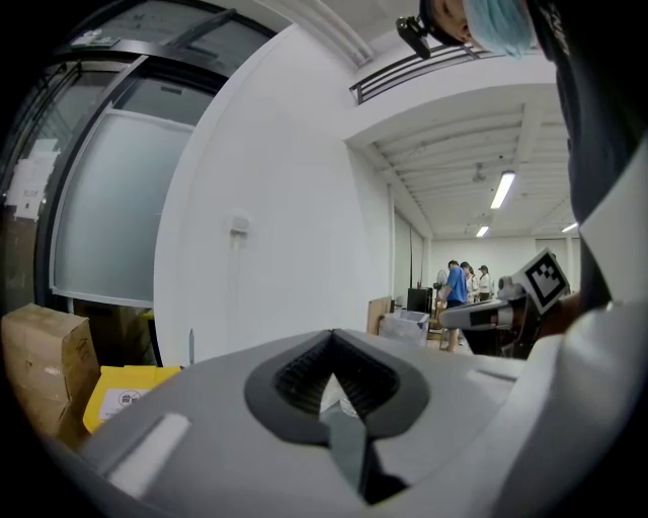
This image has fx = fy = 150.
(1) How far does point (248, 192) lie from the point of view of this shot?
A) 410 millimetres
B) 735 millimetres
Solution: B)
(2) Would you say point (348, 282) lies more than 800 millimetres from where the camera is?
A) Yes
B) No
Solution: A)
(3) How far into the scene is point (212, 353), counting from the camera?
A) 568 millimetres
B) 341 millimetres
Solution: A)
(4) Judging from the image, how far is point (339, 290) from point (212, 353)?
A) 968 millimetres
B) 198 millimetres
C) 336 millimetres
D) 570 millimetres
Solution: A)
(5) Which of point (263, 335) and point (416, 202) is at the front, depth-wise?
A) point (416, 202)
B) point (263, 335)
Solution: B)
